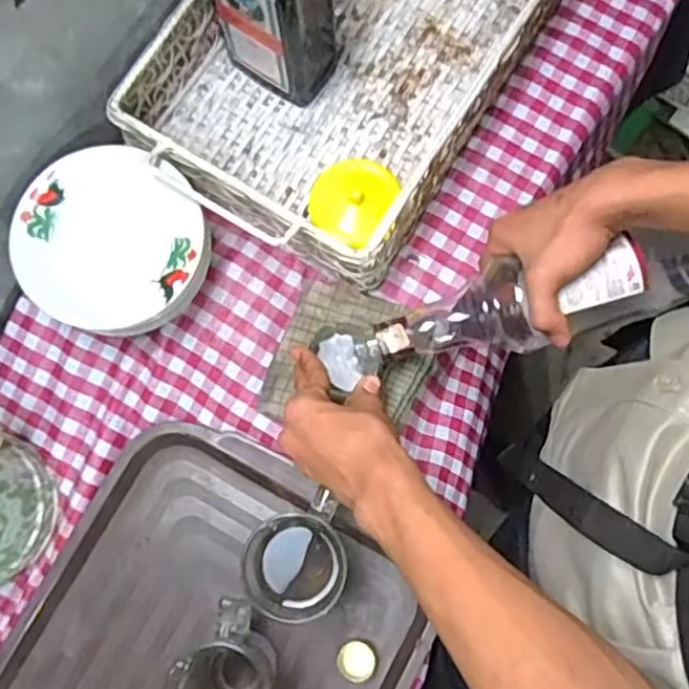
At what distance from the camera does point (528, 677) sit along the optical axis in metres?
0.311

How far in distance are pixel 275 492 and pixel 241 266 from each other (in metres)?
0.198

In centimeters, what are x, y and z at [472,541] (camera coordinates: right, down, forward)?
(7.0, 10.6, 37.8)

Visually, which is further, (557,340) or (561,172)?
(561,172)

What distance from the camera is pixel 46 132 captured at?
56.4 cm

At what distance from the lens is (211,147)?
0.648 m

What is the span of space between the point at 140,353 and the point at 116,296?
0.264ft

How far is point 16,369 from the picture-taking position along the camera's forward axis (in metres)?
0.639

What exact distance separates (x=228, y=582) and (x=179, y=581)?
42mm

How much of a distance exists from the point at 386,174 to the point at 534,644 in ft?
1.341

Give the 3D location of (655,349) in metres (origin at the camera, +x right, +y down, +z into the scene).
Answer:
(0.214, 0.004, 0.478)

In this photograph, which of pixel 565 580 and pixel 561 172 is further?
pixel 561 172

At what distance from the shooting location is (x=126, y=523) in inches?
24.44

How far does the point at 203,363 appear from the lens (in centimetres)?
61.8

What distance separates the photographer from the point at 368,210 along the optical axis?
60.0 cm

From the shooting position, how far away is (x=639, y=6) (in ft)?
2.154

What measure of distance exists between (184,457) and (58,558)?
0.133 metres

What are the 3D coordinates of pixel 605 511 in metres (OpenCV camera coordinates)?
(0.164, 0.104, 0.436)

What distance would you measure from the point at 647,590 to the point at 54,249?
0.493 meters

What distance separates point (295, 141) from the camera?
2.126 feet
